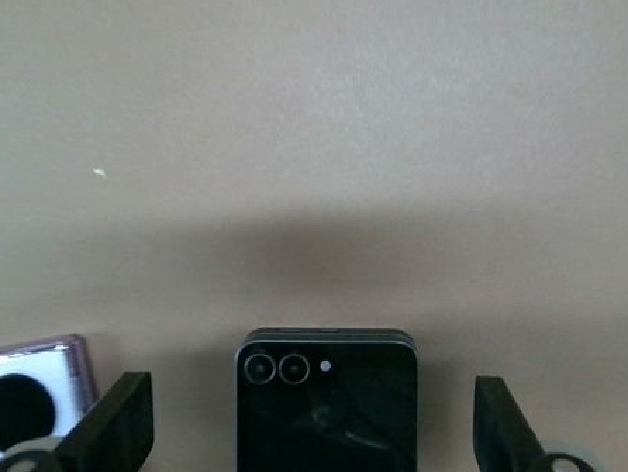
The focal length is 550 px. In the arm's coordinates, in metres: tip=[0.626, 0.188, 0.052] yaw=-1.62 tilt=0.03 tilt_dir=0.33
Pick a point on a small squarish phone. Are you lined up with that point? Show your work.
Small squarish phone: pixel (324, 396)
Where the gripper would land: (324, 333)
Offset right in the picture ≈ -0.001 m
Offset up in the picture ≈ -0.024 m
Picture right, in the arm's axes = (cos(yaw), sin(yaw)) = (cos(-1.62), sin(-1.62)) = (-0.049, -0.999)
Picture up, in the arm's axes = (-sin(yaw), cos(yaw)) = (0.999, -0.049)
Move = offset right × picture right + offset up × picture up = -0.001 × (-0.049, -0.999) + (-0.024) × (0.999, -0.049) = (-0.024, 0.002) m
New position = tip + move = (0.626, 0.188) + (-0.024, 0.002) = (0.602, 0.190) m
Distance to move = √((-0.024)² + 0.002²) = 0.024 m
Lined up (within 0.02 m)? 0.024 ≥ 0.02, so no
